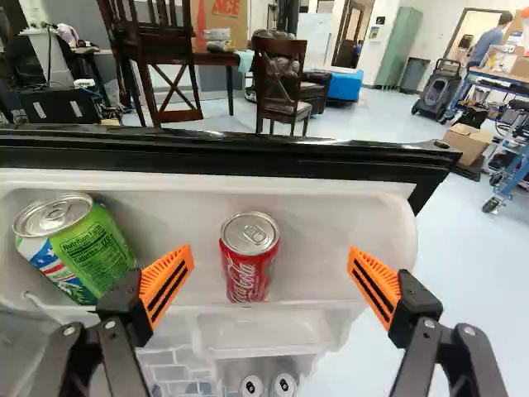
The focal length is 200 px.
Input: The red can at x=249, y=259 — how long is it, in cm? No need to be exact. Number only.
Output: 10
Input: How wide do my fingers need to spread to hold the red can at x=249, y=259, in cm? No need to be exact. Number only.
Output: 5
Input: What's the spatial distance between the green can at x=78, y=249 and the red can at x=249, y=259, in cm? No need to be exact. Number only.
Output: 13
